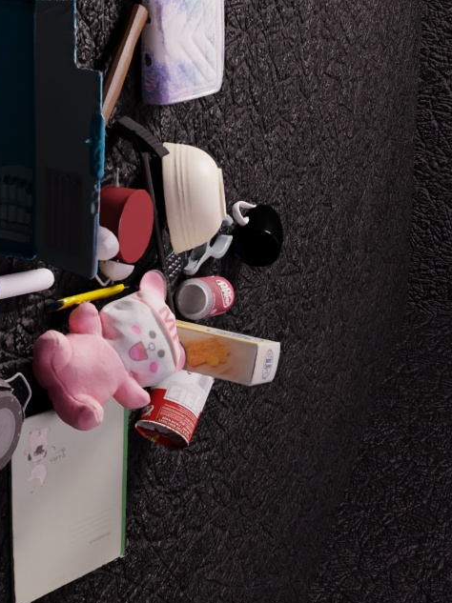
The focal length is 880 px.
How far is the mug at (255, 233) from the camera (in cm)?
154.8
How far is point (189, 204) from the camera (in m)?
1.158
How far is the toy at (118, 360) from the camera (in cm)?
105.0
